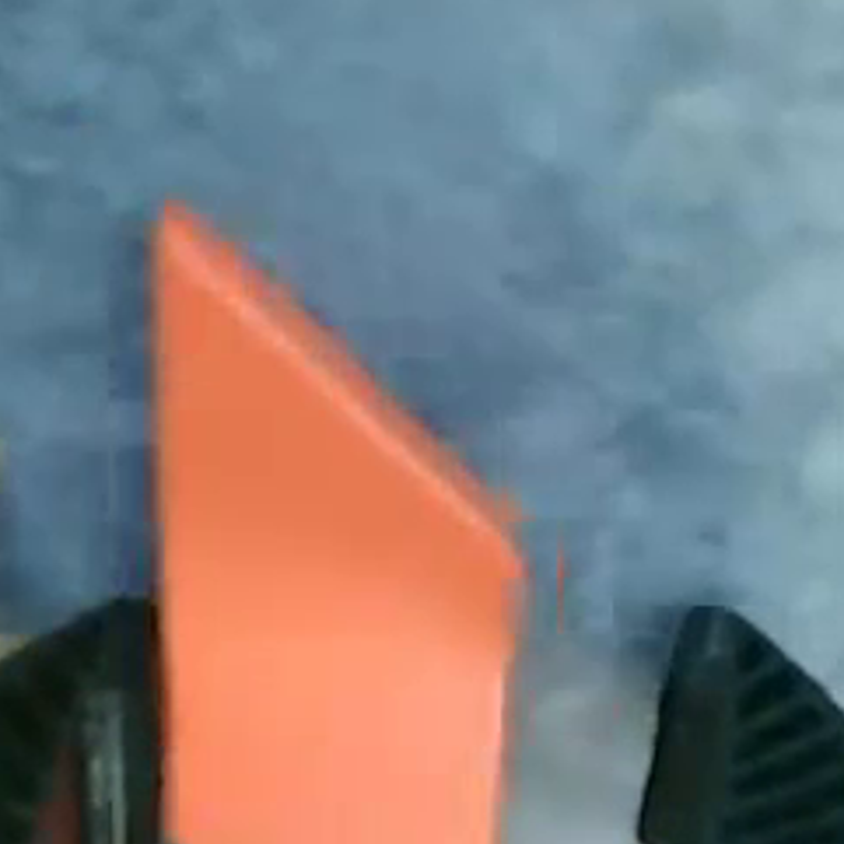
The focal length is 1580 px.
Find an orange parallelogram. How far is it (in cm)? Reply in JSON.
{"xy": [330, 653], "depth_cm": 10.9}
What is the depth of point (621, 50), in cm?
10.3
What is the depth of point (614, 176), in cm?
10.6
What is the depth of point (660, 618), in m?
0.119
